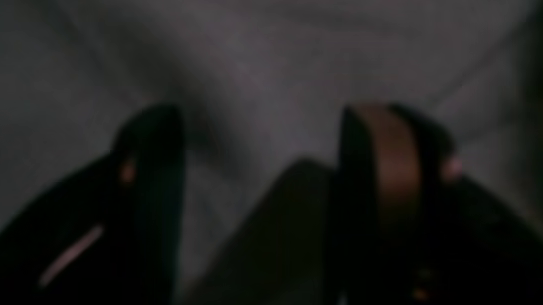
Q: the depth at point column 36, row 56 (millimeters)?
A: around 108 millimeters
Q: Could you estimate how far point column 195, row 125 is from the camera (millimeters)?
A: around 114 millimeters
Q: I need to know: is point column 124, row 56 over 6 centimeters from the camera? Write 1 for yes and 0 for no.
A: 1
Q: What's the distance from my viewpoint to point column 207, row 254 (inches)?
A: around 4.6 inches
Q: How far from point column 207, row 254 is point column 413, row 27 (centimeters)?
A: around 6.6 centimeters
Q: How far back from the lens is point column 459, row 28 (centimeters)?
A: around 12.0 centimeters
